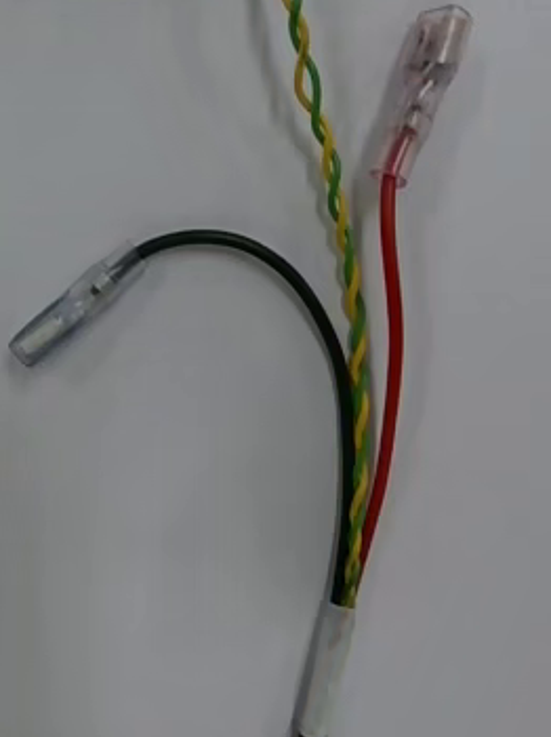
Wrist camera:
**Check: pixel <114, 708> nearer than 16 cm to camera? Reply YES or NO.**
YES

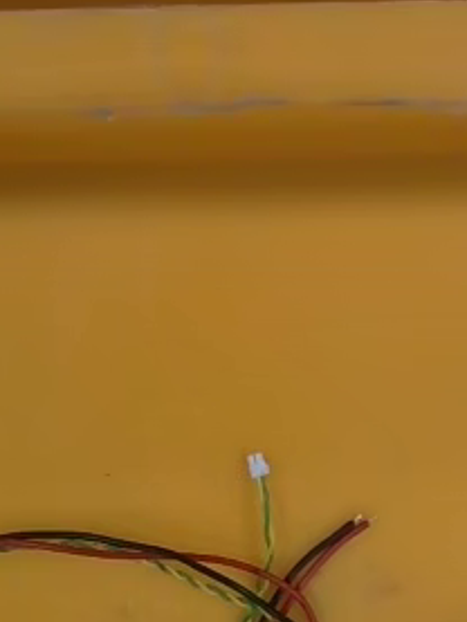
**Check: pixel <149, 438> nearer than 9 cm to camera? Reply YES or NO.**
NO

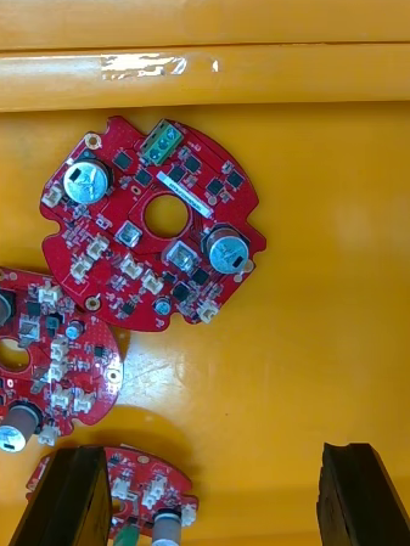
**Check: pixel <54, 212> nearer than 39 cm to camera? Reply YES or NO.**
YES

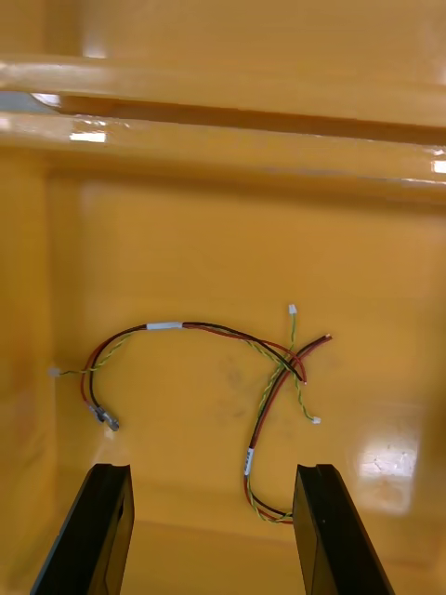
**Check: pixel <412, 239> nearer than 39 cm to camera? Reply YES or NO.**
YES

